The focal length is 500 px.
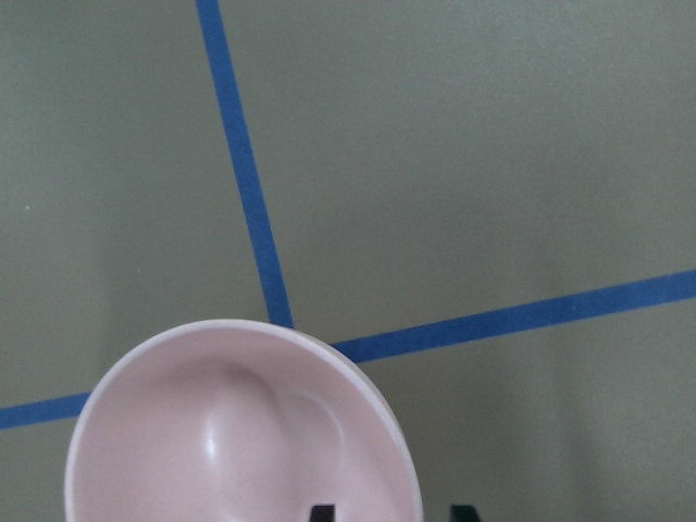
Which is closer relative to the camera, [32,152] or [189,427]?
[189,427]

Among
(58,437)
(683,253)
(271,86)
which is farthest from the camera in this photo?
(58,437)

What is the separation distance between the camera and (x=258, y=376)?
7.74 inches

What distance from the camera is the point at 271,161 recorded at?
0.214 metres

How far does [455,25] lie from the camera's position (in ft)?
0.656

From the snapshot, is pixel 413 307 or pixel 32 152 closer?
pixel 413 307

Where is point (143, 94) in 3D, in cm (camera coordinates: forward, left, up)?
(22.6, 9.2, 7.4)

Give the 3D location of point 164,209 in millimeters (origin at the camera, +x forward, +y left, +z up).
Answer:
(224, 82, 22)

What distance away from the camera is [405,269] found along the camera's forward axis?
0.669 ft

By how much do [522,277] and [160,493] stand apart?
160 millimetres

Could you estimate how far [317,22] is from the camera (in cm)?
21.0

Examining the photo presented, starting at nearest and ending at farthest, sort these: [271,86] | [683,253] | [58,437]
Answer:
[683,253], [271,86], [58,437]

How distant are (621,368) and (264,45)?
19.4 cm

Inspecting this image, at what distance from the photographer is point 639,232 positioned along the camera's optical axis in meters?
0.188

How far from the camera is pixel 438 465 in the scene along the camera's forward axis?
0.201 metres

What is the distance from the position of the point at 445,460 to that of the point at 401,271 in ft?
0.255

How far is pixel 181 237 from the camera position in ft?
0.729

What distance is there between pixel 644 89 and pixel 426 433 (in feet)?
0.512

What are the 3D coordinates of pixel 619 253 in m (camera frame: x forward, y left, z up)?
(0.189, -0.102, 0.002)

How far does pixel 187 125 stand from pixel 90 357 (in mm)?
115

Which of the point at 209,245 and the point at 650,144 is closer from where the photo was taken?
the point at 650,144

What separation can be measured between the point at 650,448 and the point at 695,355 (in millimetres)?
39

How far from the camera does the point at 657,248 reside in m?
0.186
